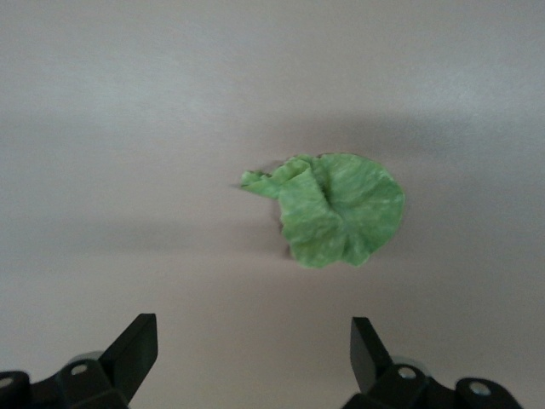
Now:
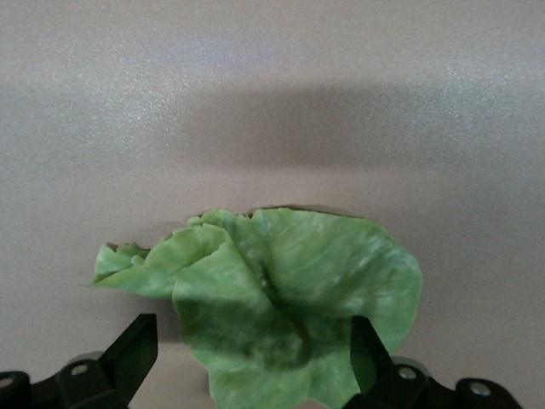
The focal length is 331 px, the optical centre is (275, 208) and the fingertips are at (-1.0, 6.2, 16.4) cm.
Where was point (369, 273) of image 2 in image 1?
[377, 189]
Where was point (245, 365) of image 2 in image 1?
[311, 237]
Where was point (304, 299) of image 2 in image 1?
[343, 201]
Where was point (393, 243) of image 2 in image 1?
[390, 175]
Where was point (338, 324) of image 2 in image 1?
[360, 216]
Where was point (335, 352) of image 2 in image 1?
[357, 232]
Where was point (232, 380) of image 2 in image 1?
[304, 245]
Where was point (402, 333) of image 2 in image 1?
[394, 225]
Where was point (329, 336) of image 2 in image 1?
[355, 222]
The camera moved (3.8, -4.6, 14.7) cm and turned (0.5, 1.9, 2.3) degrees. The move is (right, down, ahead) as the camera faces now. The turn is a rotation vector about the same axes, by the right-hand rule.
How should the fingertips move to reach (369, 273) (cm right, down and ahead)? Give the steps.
Same point in image 1: (377, 189)
Lens distortion: small
With the camera's turn undone = (377, 189) rotated by (-0.5, -1.9, -2.3) degrees = (364, 188)
Shift in y = 188 - 273 = -85 px
Pixels from centre = 188 - 208 = -20 px
Depth = (focal length × move down - pixels from centre × move ahead) / shift = (331 × (-4.6) - (-20) × 14.7) / (-85) = (-1522.6 - (-294)) / (-85) = -1228.6 / (-85) = 14.5 cm
Right of the camera = (x - centre x) × depth / focal length = (369 - 275) × 14.5 / 331 = 4.1 cm
Down from the camera = (y - centre y) × depth / focal length = (273 - 208) × 14.5 / 331 = 2.8 cm
From the fingertips = (right, down, depth) - fingertips = (4.1, 2.8, 14.5) - (-1.0, 6.2, 16.4) = (5.1, -3.4, -1.9) cm
Between the fingers? no
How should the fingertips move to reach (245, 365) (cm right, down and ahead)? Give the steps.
Same point in image 1: (311, 237)
Lens distortion: small
With the camera's turn undone = (311, 237) rotated by (-0.5, -1.9, -2.3) degrees = (301, 239)
Shift in y = 239 - 365 = -126 px
Pixels from centre = 239 - 208 = 31 px
Depth = (focal length × move down - pixels from centre × move ahead) / shift = (331 × (-4.6) - 31 × 14.7) / (-126) = (-1522.6 - 455.7) / (-126) = -1978.3 / (-126) = 15.7 cm
Right of the camera = (x - centre x) × depth / focal length = (245 - 275) × 15.7 / 331 = -1.4 cm
Down from the camera = (y - centre y) × depth / focal length = (365 - 208) × 15.7 / 331 = 7.4 cm
From the fingertips = (right, down, depth) - fingertips = (-1.4, 7.4, 15.7) - (-1.0, 6.2, 16.4) = (-0.4, 1.2, -0.7) cm
Between the fingers? maybe
